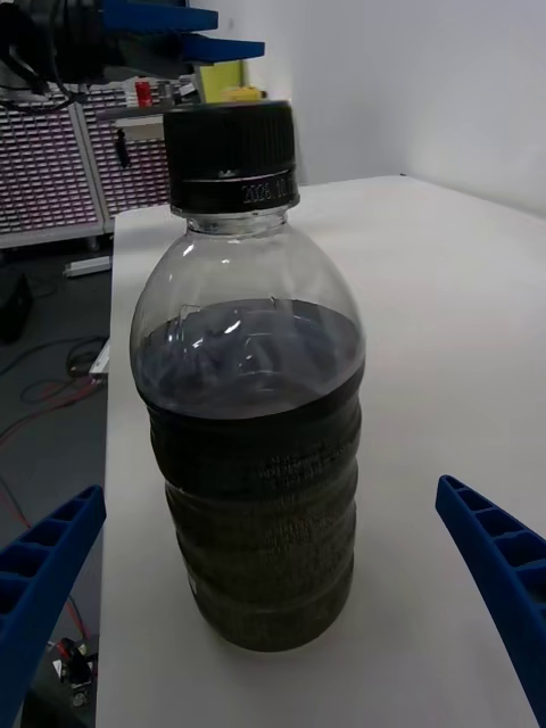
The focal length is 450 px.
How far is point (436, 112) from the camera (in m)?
0.82
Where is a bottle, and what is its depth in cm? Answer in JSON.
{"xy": [249, 365], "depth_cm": 10.6}
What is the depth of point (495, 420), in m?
0.28
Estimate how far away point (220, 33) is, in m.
2.25
